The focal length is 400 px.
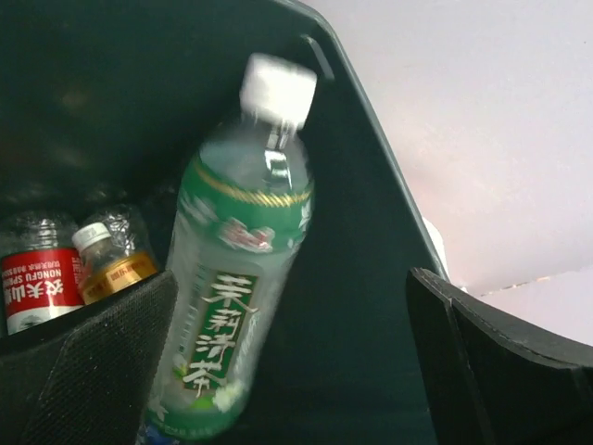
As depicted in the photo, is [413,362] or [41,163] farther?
[41,163]

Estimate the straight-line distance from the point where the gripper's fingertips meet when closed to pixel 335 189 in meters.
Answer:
0.171

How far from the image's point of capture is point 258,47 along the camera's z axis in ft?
0.962

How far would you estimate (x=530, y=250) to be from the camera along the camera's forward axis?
821 mm

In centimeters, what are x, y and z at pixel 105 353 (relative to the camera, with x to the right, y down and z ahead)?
(-4.6, 3.2, 9.8)

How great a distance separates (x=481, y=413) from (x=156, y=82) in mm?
286

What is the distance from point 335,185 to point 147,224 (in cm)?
24.8

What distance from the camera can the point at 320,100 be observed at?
0.309 meters

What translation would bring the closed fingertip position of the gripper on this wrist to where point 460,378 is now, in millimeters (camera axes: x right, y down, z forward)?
(43, 18, -52)

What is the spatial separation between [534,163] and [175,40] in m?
0.480

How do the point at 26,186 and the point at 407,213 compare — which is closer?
the point at 407,213

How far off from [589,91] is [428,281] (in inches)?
16.73

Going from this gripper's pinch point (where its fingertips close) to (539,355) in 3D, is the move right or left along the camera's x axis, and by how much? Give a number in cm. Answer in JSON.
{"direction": "right", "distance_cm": 4.6}

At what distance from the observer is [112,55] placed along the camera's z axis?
0.824 ft

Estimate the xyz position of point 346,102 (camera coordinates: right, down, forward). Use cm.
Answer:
(3.7, -8.9, 29.9)

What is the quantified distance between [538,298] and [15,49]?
1.132 meters

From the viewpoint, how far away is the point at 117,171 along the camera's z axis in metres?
0.380

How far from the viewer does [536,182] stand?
574 millimetres

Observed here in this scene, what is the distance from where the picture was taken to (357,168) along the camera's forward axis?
0.982ft

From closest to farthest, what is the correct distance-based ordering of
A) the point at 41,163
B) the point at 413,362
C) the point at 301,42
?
1. the point at 413,362
2. the point at 301,42
3. the point at 41,163

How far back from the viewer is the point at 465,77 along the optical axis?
1.275 ft

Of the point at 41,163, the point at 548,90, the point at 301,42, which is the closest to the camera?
the point at 301,42

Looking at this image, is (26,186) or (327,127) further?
(26,186)

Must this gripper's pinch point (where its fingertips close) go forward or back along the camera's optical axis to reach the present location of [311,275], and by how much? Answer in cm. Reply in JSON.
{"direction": "forward", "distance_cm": 18.0}

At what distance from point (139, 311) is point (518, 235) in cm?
78.0

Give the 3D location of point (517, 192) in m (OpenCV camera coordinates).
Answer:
(0.335, -0.046, 0.596)

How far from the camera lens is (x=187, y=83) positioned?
30.5cm
